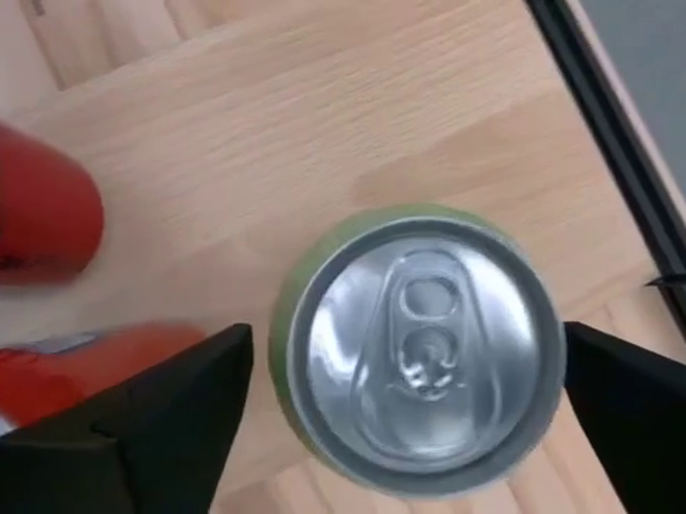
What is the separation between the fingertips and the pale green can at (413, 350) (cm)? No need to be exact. Looks like 2 cm.
